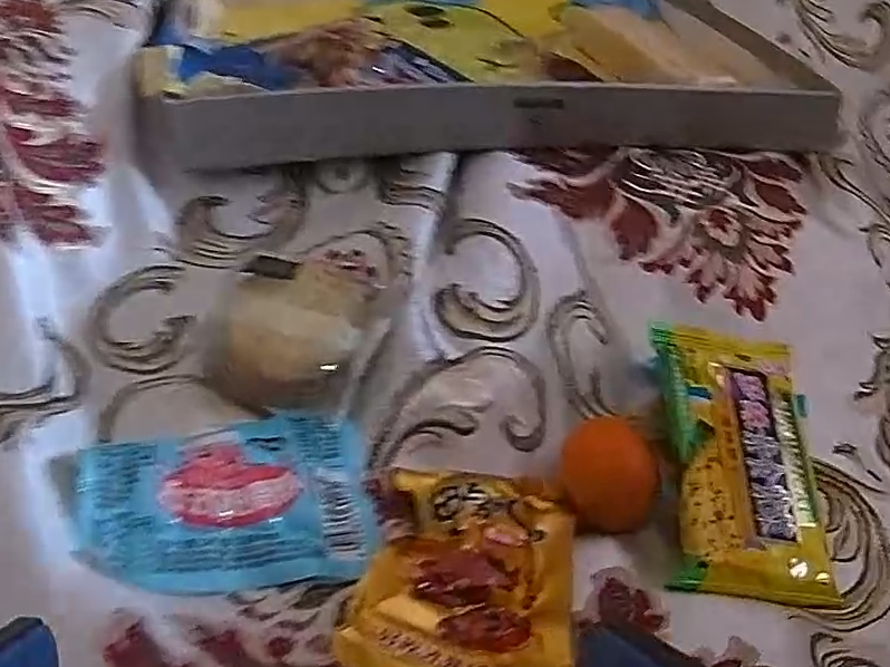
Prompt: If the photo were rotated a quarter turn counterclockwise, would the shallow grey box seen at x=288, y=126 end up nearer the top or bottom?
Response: bottom

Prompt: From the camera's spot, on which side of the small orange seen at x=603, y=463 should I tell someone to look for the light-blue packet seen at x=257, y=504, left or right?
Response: left

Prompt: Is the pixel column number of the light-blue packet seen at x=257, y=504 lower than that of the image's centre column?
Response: yes

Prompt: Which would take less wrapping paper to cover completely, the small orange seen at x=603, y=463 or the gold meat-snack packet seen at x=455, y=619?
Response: the small orange

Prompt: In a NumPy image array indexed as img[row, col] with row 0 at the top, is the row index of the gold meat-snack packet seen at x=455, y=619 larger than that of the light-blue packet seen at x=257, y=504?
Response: yes

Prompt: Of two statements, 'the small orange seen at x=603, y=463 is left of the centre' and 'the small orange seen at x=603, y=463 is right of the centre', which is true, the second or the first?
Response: the second

